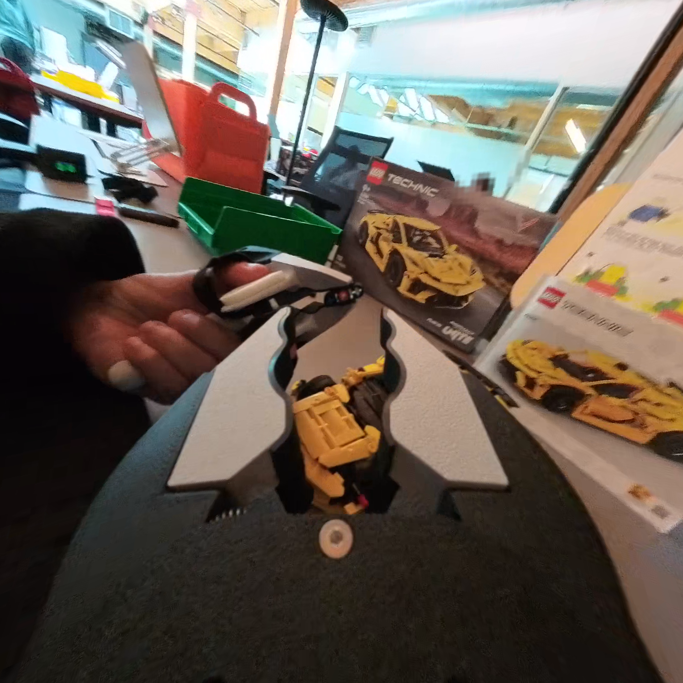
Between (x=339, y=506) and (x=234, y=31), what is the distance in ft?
24.077

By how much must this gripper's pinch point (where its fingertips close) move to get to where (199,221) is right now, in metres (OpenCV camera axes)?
(-0.270, -0.214, 0.395)

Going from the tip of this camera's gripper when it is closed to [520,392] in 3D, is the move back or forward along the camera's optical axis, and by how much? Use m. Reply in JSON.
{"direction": "forward", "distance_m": 0.261}

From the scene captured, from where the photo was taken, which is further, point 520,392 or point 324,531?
point 520,392

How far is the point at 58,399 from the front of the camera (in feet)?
0.639

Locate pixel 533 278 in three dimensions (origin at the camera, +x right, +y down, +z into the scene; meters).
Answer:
(0.304, -0.100, 0.455)

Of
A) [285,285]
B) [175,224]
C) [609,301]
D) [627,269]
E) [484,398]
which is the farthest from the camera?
[175,224]

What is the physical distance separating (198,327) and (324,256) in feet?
1.769

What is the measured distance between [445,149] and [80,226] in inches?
195.86

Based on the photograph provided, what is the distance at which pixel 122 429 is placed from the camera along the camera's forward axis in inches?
7.65

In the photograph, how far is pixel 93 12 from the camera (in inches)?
160.00

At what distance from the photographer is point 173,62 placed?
458.6 centimetres

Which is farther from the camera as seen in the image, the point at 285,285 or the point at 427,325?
the point at 427,325

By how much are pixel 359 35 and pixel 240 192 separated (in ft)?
20.339

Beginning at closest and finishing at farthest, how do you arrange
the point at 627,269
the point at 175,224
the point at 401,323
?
the point at 401,323 < the point at 627,269 < the point at 175,224

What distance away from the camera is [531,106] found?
352.2 cm

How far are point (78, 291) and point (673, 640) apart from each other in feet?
1.695

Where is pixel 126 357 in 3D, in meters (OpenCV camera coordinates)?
(-0.139, 0.010, 0.185)

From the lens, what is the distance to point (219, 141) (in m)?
0.915

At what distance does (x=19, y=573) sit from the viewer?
12.4 centimetres

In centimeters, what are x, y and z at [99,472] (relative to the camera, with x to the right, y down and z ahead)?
(-14.1, 7.6, 16.7)

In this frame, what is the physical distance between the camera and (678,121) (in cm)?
245.3

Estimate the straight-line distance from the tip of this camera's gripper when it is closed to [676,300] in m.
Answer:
0.471

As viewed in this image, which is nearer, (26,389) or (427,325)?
(26,389)

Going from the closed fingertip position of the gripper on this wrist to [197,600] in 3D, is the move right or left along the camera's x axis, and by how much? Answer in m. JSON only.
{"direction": "left", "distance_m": 0.021}

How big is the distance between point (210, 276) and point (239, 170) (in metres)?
1.037

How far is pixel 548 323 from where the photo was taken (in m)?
0.396
